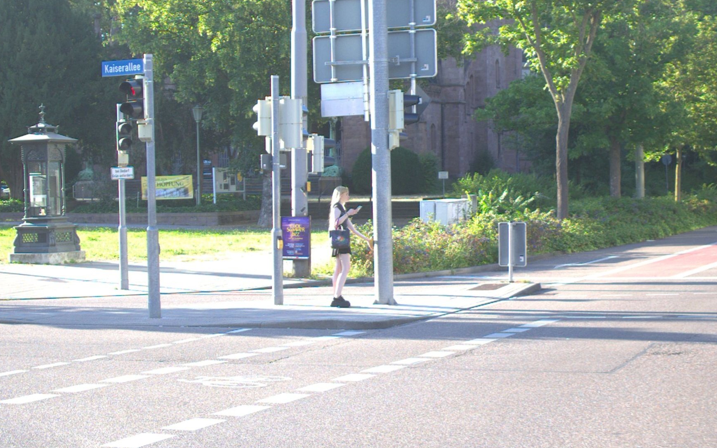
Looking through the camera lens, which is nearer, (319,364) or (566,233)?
(319,364)

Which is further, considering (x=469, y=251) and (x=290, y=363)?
(x=469, y=251)

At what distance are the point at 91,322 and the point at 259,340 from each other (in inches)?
136

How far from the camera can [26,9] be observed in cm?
6454

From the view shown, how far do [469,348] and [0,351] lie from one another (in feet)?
16.1

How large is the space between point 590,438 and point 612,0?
32494 mm

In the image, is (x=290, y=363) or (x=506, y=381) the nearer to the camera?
(x=506, y=381)

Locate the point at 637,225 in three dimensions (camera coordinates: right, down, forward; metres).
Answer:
(8.99, 0.04, 45.56)

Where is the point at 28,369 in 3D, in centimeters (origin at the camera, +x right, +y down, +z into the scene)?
(-302, 132, 1290)

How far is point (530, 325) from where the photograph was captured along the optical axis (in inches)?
693

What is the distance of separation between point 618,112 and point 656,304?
2860 cm

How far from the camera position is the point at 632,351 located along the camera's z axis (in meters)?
14.2

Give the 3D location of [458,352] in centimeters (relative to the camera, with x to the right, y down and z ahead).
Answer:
(101, 130, 1437)

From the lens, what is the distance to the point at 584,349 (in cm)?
1453

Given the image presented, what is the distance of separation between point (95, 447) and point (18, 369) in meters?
4.48

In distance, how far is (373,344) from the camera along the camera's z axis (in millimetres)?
15454

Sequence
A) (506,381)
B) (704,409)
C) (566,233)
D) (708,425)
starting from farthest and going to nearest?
1. (566,233)
2. (506,381)
3. (704,409)
4. (708,425)

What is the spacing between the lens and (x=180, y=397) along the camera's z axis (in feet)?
36.3

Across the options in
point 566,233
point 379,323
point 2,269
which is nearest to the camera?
point 379,323

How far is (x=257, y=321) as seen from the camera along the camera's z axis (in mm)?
18054

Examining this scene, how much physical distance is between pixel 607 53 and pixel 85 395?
43007 millimetres

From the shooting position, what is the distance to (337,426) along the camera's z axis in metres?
9.53

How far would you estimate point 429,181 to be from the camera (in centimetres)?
7355
